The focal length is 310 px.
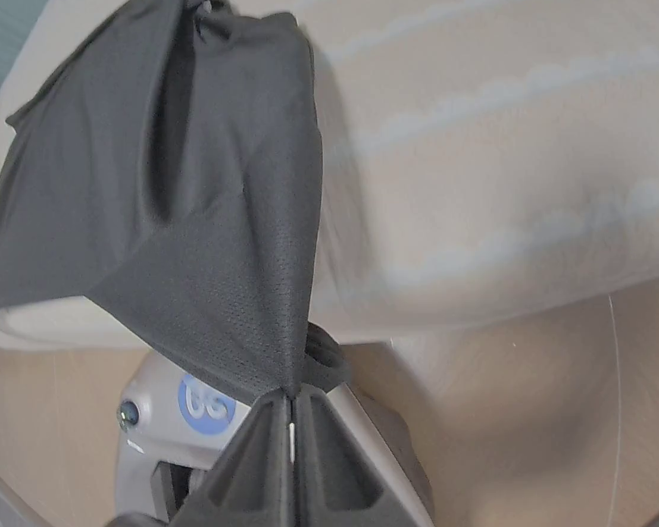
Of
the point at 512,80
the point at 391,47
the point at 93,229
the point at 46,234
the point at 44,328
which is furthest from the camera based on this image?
the point at 44,328

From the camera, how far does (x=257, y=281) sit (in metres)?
0.123

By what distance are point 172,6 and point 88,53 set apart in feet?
0.717

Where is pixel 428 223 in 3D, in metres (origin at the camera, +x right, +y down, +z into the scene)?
(0.049, -0.019, 0.150)

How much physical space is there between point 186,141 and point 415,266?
168 millimetres

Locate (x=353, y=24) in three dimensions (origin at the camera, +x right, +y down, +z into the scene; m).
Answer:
(0.022, -0.163, 0.175)

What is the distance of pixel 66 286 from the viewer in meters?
0.221

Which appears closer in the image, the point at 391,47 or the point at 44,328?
the point at 391,47

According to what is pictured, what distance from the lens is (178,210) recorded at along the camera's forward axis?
174 millimetres

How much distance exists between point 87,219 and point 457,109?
29.0 cm

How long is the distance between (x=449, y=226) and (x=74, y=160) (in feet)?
1.133

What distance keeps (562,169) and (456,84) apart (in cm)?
7.2

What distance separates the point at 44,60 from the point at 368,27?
2.444ft

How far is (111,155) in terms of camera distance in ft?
0.697

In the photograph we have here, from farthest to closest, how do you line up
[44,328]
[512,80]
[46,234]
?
[44,328]
[46,234]
[512,80]

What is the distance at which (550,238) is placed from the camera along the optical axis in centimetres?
13.5

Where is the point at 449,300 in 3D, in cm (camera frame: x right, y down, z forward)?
(6.3, 2.0, 15.9)

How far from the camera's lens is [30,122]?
326mm

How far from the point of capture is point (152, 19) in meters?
0.244

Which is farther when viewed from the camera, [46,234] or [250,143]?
[46,234]

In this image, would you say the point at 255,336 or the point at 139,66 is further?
the point at 139,66

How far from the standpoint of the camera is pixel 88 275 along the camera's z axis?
204 mm

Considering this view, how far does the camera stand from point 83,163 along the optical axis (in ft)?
0.762
